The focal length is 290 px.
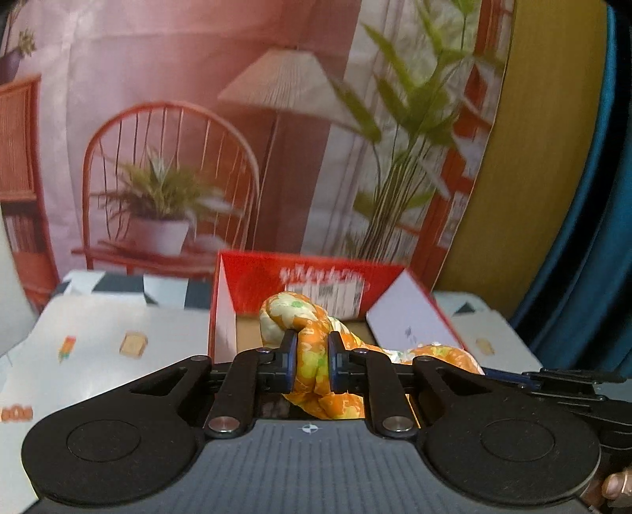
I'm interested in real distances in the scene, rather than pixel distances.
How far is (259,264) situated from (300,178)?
0.232 metres

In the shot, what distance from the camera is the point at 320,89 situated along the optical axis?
18.23 inches

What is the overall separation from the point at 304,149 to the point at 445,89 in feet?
1.067

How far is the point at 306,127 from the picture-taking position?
501 mm

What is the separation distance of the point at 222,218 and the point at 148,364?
33.0 centimetres

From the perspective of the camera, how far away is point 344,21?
0.391m

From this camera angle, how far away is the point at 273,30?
38.6 cm

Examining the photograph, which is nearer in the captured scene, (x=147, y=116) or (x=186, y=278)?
(x=147, y=116)

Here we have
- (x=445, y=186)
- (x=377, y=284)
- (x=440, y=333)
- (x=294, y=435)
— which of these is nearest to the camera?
(x=294, y=435)

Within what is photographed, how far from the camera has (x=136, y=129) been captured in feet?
1.428

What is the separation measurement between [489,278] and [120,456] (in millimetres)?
822

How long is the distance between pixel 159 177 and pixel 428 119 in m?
0.548

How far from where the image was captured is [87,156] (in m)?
0.432

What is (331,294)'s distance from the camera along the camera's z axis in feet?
1.490

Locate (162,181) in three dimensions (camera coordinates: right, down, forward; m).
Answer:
(-0.287, -0.166, 0.505)

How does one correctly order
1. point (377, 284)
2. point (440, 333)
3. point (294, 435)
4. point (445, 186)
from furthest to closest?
point (445, 186)
point (377, 284)
point (440, 333)
point (294, 435)

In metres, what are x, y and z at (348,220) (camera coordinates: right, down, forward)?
(0.079, -0.099, 0.623)

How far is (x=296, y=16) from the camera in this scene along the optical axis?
37.5 cm

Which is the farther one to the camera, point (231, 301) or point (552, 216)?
point (552, 216)

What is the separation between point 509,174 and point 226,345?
69.4cm

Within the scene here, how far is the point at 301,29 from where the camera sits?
392 mm

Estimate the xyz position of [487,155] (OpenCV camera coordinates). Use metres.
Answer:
(0.417, -0.264, 0.572)

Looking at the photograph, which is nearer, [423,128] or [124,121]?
[124,121]
